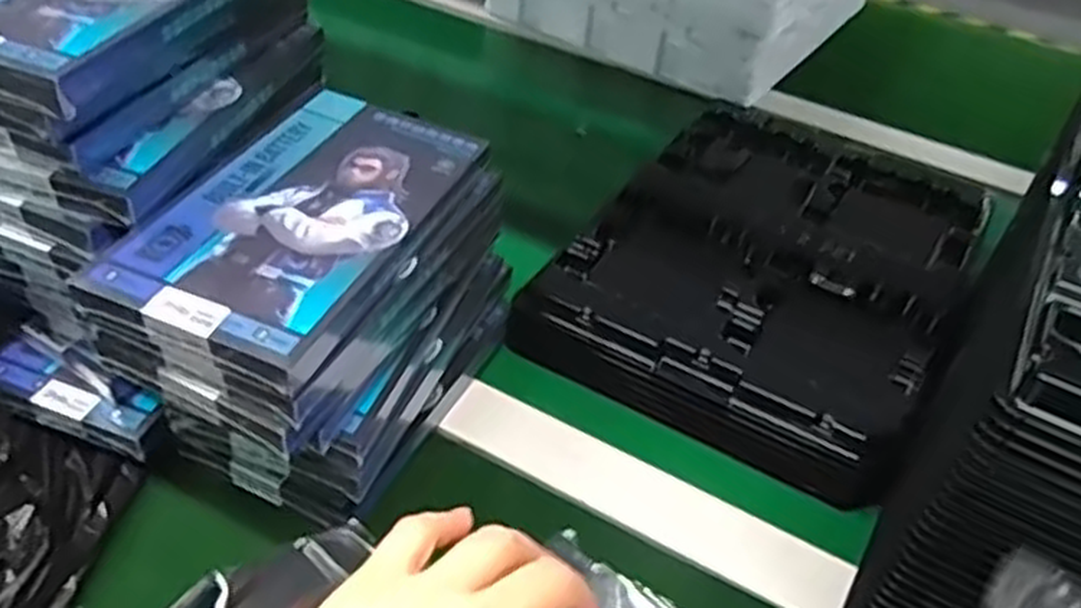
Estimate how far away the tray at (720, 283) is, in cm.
55.6
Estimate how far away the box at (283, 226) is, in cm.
37.5
